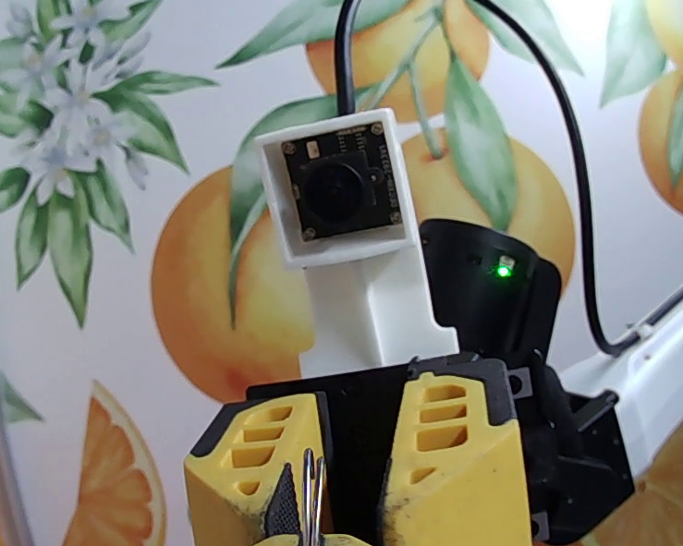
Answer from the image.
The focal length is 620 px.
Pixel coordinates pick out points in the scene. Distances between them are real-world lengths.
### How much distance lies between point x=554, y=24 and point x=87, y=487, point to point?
Just about 0.81 m.

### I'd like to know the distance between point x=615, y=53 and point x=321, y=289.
Around 0.61 m.

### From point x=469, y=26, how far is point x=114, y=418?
Around 0.63 m.

